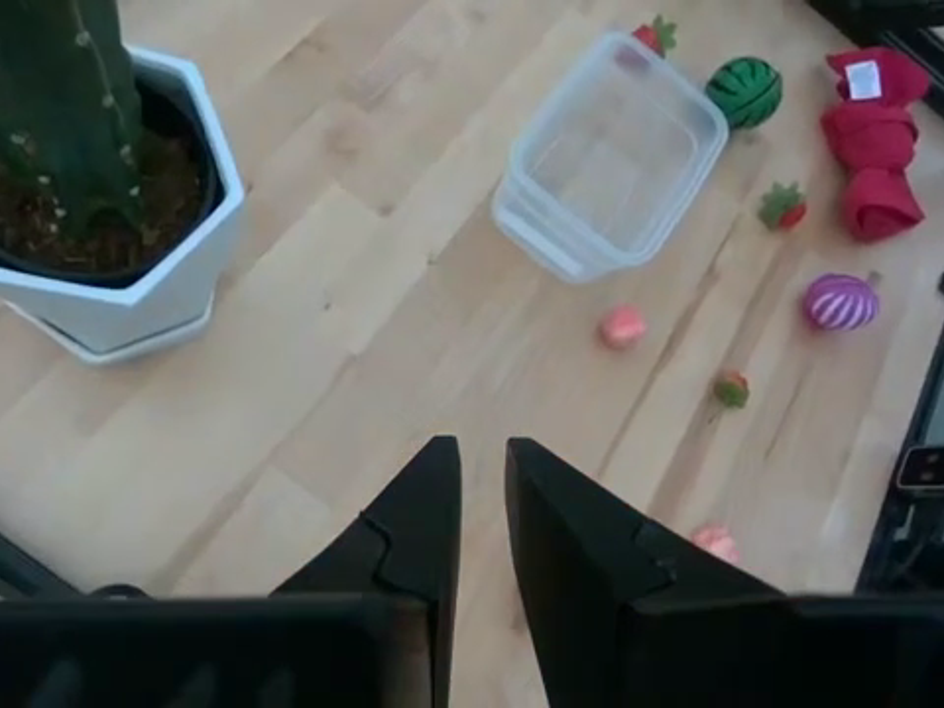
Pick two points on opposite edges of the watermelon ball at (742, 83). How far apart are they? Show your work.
Actual size ≈ 5.9 cm
Edge pixels: (728, 64), (768, 118)
Size in the image = √((768 - 728)² + (118 - 64)²) = 67 px
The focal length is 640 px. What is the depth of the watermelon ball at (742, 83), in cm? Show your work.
Distance = focal length × actual size / size in the image = 640 × 5.9 / 67 = 56.4 cm
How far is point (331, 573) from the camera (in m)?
0.06
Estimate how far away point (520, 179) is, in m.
0.44
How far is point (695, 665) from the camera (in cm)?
4.6
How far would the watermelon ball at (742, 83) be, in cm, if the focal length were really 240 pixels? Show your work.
Distance = focal length × actual size / size in the image = 240 × 5.9 / 67 = 21.1 cm
